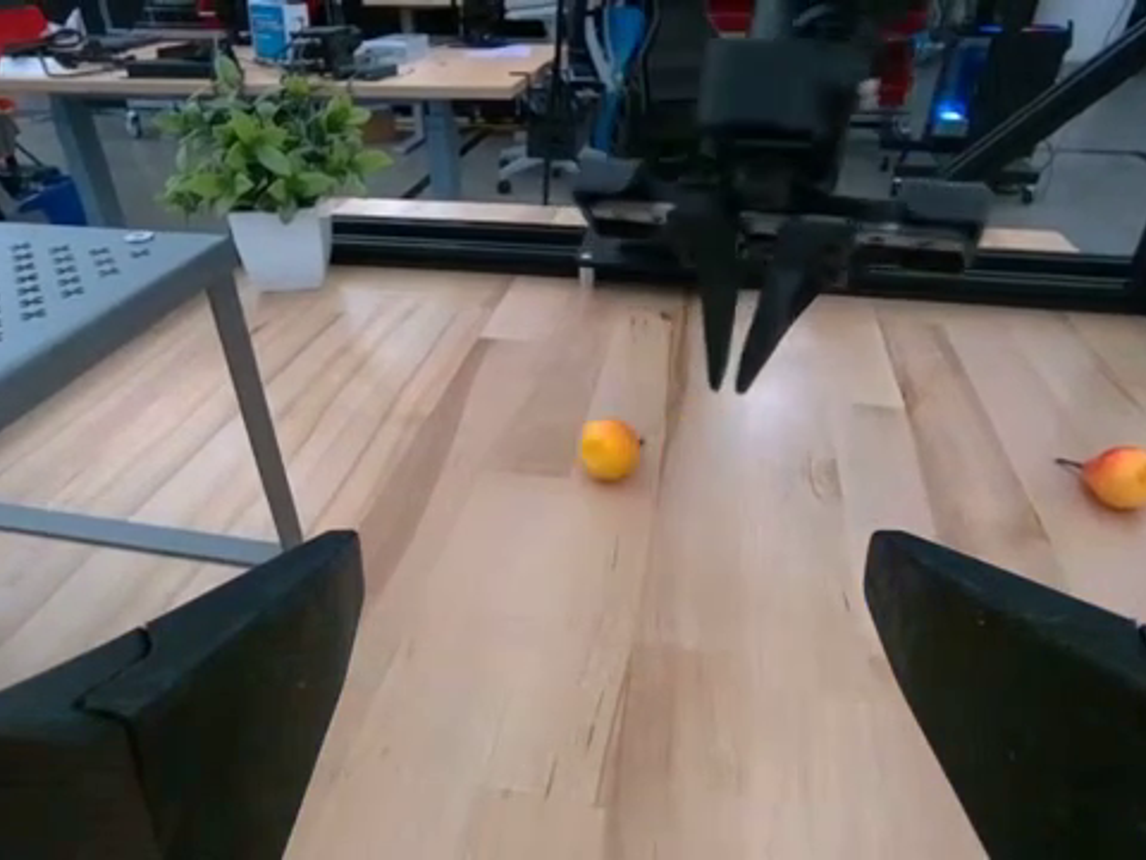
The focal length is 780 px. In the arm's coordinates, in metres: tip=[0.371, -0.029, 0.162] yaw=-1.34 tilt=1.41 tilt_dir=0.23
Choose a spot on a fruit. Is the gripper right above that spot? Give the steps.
Fruit: pixel (610, 440)
Where the gripper would land: below the image
Gap right in the image ≈ 0.022 m
Gap up in the image ≈ 0.262 m
Image right, in the arm's axes = (cos(yaw), sin(yaw)) = (cos(-1.34), sin(-1.34)) = (0.229, -0.973)
Image up, in the arm's axes = (-sin(yaw), cos(yaw)) = (0.973, 0.229)
Move = gap right × image right + gap up × image up = 0.022 × (0.229, -0.973) + 0.262 × (0.973, 0.229) = (0.260, 0.039) m
New position = tip + move = (0.371, -0.029) + (0.260, 0.039) = (0.631, 0.010) m
Distance to move = √(0.260² + 0.039²) = 0.263 m
Lined up (within 0.02 m)? 0.263 ≥ 0.02, so no
